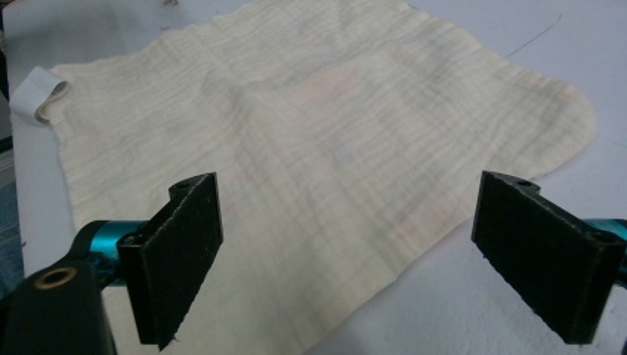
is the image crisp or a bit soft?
a bit soft and grainy
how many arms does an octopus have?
eight
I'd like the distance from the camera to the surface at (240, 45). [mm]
276 millimetres.
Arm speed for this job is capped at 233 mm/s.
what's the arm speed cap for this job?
The arm speed is capped at 233 mm/s.
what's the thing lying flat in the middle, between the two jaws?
a piece of cream-coloured cloth
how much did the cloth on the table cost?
can't tell from the photo
